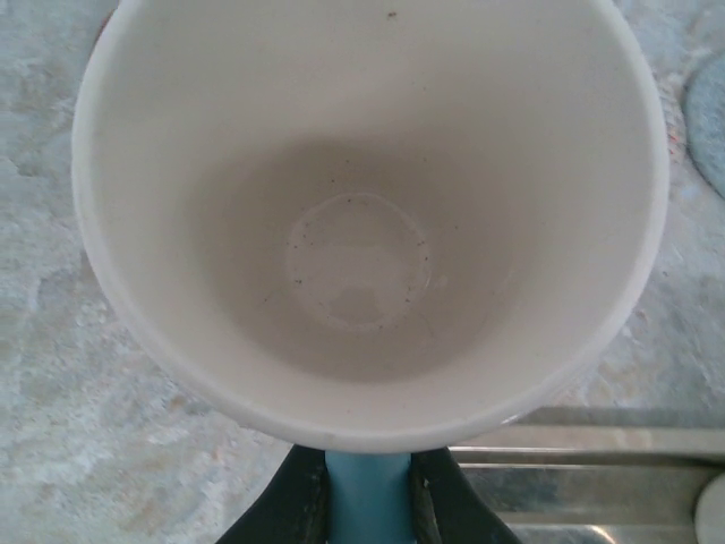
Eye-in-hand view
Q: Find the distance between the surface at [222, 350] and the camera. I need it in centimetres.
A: The camera is 6.8 cm from the surface at [222, 350].
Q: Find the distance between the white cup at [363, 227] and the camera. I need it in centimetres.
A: The camera is 16.4 cm from the white cup at [363, 227].
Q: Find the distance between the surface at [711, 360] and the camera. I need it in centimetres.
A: The camera is 22.7 cm from the surface at [711, 360].
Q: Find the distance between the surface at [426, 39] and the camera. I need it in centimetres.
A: The camera is 8.7 cm from the surface at [426, 39].
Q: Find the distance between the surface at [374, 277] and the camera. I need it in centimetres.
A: The camera is 16.2 cm from the surface at [374, 277].
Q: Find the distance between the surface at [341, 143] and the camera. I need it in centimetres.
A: The camera is 12.8 cm from the surface at [341, 143].
